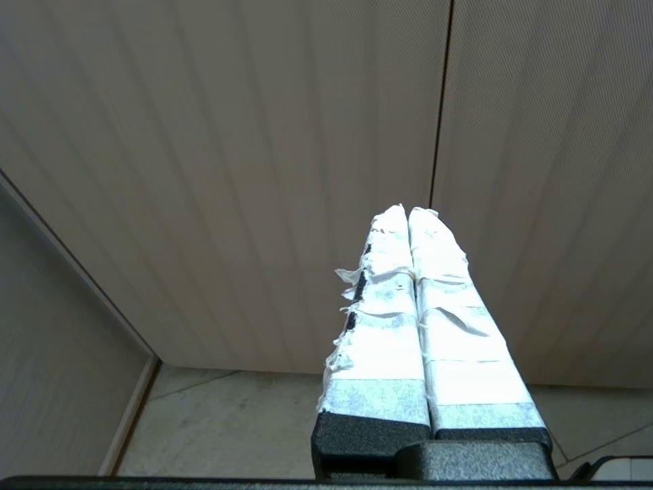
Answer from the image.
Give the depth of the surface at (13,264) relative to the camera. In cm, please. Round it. Seen from the camera, the surface at (13,264) lies at a depth of 55 centimeters.
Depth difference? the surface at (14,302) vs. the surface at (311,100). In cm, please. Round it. Depth-wise, the surface at (14,302) exceeds the surface at (311,100) by 20 centimeters.
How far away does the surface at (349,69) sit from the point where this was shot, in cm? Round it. In this image, the depth of the surface at (349,69) is roughly 33 centimeters.
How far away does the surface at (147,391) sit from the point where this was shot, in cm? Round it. The surface at (147,391) appears at a camera distance of 82 centimeters.
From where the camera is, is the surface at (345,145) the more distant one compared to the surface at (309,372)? nope
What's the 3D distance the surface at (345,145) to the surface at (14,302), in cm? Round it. In the real scene, the surface at (345,145) and the surface at (14,302) are separated by 45 centimeters, point to point.
